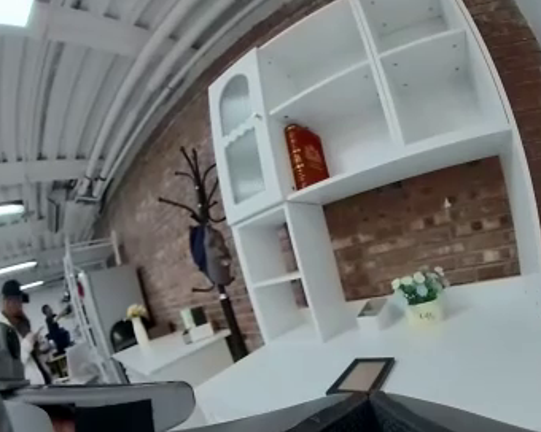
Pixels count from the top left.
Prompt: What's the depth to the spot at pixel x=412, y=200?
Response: 800 millimeters

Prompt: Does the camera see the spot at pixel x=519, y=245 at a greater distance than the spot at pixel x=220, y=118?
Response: nope

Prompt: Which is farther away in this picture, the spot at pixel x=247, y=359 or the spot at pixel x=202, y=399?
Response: the spot at pixel x=247, y=359

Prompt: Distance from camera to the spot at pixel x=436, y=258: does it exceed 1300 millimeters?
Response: nope

